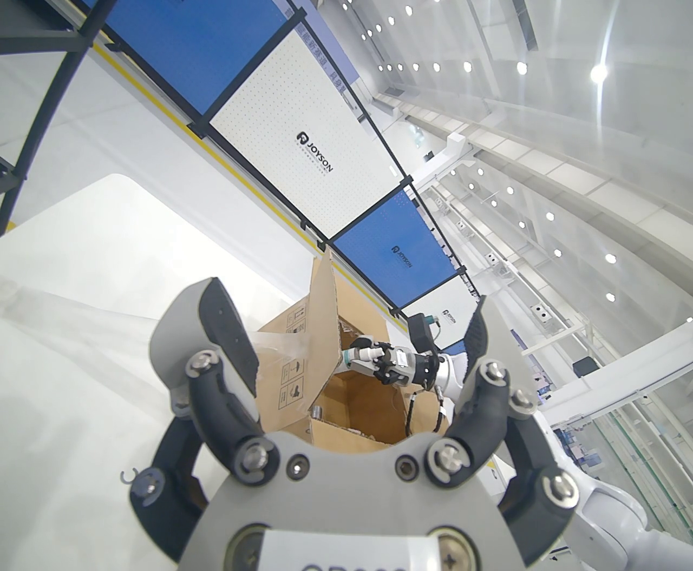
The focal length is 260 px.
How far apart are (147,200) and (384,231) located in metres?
2.453

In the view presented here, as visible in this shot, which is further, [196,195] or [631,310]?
[631,310]

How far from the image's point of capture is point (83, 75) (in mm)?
1308

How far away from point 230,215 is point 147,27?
1.407m

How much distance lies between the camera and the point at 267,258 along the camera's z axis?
1.880 m

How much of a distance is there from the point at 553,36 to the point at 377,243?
506.2 cm

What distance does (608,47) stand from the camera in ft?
10.939

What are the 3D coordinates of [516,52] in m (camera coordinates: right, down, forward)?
(3.082, -4.401, 4.472)

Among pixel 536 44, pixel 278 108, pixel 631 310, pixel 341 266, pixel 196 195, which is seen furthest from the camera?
pixel 631 310

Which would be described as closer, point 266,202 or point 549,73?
point 266,202

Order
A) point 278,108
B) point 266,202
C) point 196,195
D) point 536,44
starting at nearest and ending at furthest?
1. point 196,195
2. point 278,108
3. point 266,202
4. point 536,44

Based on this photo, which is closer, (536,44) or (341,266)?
(341,266)

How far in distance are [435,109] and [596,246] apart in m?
5.161

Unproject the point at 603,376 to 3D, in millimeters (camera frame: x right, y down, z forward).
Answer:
(4963, 1807, 4766)

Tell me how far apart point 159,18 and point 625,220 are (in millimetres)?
6911

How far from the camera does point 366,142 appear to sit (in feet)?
7.316

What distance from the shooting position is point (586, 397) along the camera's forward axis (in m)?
4.796

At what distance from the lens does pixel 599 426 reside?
504.2 centimetres

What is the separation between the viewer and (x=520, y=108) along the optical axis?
529.9 cm

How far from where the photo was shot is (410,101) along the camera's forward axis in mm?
7042

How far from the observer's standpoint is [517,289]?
6.634m

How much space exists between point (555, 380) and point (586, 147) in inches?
192.02

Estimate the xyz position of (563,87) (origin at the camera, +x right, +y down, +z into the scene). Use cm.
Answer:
(392.1, -370.0, 438.6)
